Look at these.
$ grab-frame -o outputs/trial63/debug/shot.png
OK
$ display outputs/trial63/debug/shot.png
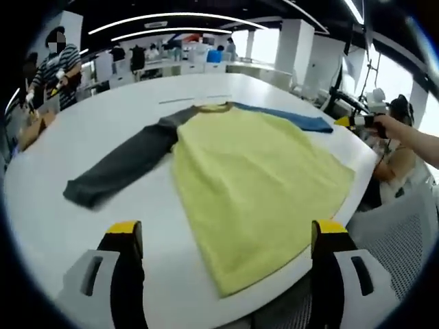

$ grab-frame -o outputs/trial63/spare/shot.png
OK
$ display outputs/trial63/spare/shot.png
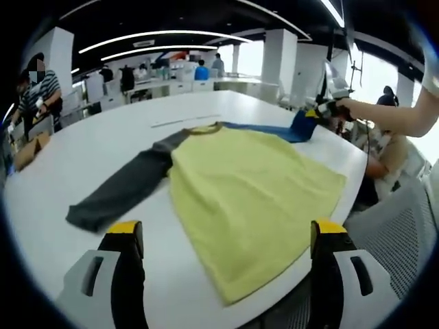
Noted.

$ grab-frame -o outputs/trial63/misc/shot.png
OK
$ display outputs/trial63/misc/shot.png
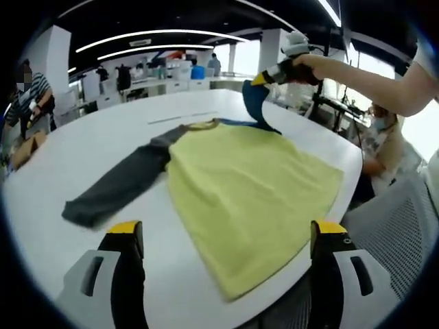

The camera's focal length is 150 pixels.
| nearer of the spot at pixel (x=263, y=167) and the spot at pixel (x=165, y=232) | spot at pixel (x=165, y=232) |
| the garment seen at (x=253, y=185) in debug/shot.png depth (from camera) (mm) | 223 |
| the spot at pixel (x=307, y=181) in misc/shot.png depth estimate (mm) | 269 |
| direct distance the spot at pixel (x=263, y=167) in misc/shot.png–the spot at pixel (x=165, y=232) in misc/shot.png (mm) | 224 |
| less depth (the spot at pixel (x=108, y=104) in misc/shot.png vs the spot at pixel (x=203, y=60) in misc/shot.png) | spot at pixel (x=108, y=104) in misc/shot.png |
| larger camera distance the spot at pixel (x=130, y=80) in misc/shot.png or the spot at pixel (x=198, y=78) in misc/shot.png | spot at pixel (x=198, y=78) in misc/shot.png |
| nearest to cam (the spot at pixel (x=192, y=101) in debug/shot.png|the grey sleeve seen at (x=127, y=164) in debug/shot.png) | grey sleeve seen at (x=127, y=164) in debug/shot.png |
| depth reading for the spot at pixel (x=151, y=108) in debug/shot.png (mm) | 412 |
